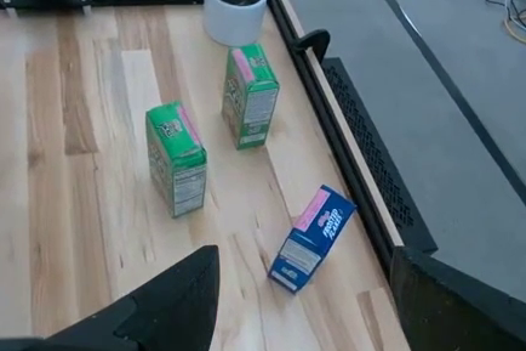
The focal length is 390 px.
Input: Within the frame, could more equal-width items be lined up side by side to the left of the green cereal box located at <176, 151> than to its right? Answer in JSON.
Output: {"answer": "no"}
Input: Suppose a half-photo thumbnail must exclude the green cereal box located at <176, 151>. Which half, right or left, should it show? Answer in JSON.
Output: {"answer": "right"}
